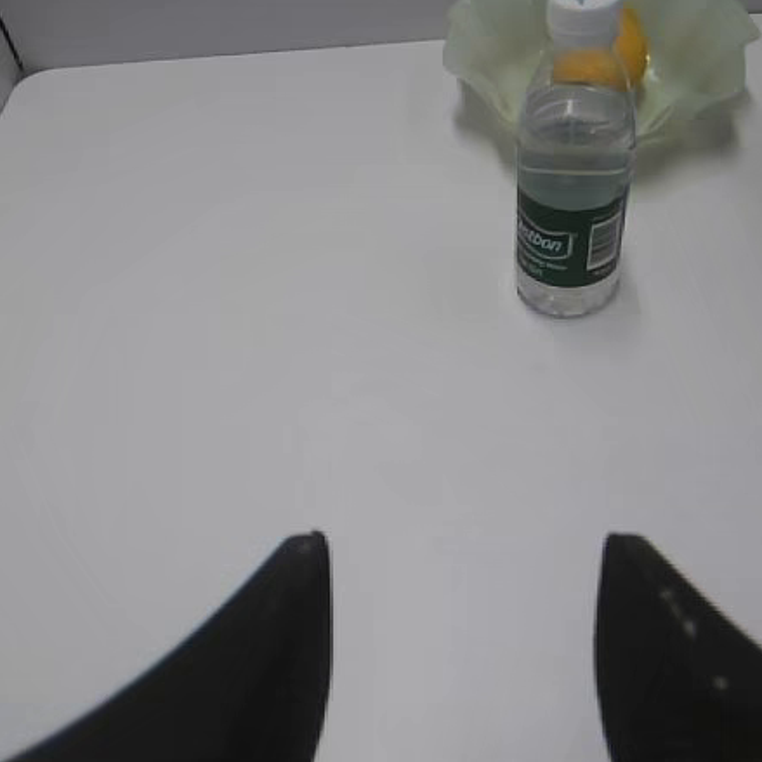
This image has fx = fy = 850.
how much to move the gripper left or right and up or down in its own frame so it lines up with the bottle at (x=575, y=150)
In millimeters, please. It's 57 millimeters right and 28 millimeters up in the gripper's frame.
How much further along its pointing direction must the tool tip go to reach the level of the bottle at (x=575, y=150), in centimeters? Around 31.1 centimeters to go.
